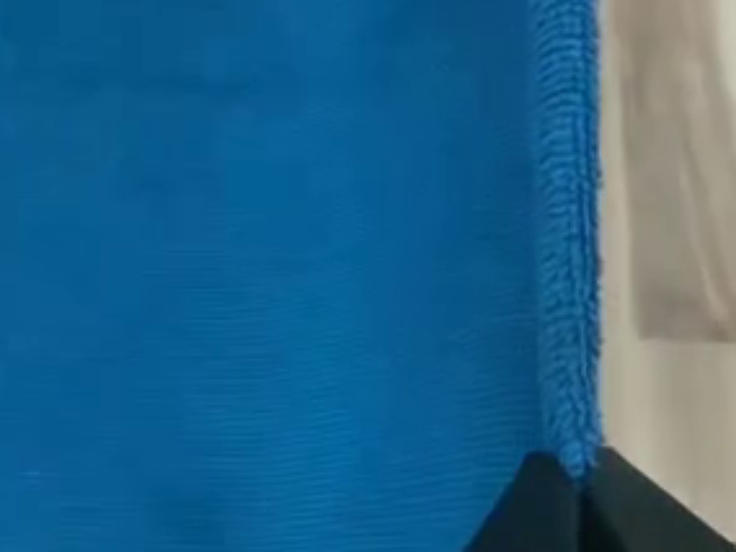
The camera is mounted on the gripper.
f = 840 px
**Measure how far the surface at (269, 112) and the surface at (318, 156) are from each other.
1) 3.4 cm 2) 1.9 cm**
2

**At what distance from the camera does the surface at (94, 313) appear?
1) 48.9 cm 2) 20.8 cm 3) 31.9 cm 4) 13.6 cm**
2

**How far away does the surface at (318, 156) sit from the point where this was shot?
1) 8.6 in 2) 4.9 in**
1

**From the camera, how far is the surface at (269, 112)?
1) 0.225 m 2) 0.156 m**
1

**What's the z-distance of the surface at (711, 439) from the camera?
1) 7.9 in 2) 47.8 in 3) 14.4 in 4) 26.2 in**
1

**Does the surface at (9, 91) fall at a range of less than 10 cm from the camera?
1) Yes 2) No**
2

